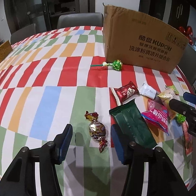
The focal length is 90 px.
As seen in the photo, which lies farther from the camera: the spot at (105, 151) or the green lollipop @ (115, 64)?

The green lollipop @ (115, 64) is further away.

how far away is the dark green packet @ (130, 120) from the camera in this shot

Maybe 13.3 cm.

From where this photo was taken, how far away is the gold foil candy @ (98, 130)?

The camera is 11.9 cm from the gold foil candy @ (98, 130).

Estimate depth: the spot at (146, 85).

Roughly 17.3 cm.

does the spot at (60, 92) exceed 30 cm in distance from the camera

no

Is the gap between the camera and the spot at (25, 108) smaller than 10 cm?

no

